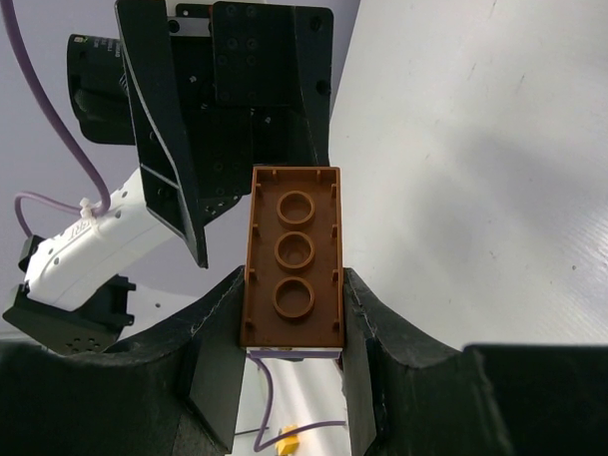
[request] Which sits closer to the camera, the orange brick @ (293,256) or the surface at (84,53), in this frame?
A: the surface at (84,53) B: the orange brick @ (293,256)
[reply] B: the orange brick @ (293,256)
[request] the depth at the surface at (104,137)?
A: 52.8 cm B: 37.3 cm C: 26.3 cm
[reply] C: 26.3 cm
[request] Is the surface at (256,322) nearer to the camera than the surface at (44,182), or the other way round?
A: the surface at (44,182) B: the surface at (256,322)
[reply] B: the surface at (256,322)
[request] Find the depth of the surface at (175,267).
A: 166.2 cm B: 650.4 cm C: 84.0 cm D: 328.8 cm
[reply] C: 84.0 cm
